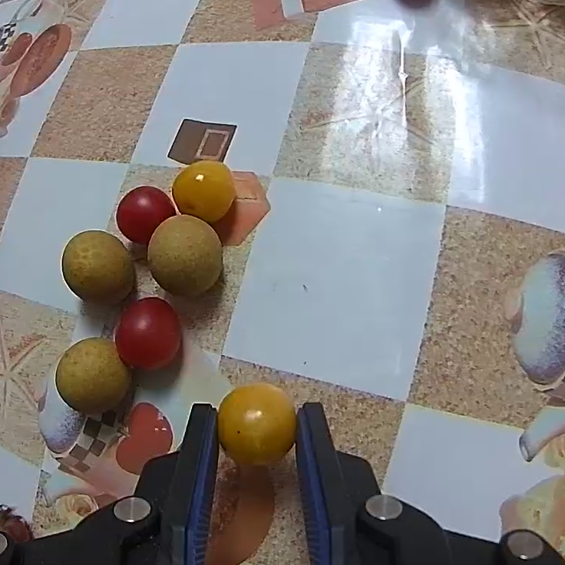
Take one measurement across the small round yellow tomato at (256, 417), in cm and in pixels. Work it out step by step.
Actual size ≈ 2.1 cm
Edge pixels: (256, 383), (256, 464)
Apparent size = 464 - 383 = 81 px
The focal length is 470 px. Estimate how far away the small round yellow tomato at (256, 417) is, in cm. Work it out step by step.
Distance from the camera = focal length × actual size / apparent size = 470 × 2.1 / 81 = 12.2 cm
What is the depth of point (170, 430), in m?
0.16
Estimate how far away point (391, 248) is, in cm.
14.9
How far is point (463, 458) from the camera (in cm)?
12.9
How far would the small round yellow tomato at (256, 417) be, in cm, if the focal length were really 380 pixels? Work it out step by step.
Distance from the camera = focal length × actual size / apparent size = 380 × 2.1 / 81 = 9.9 cm
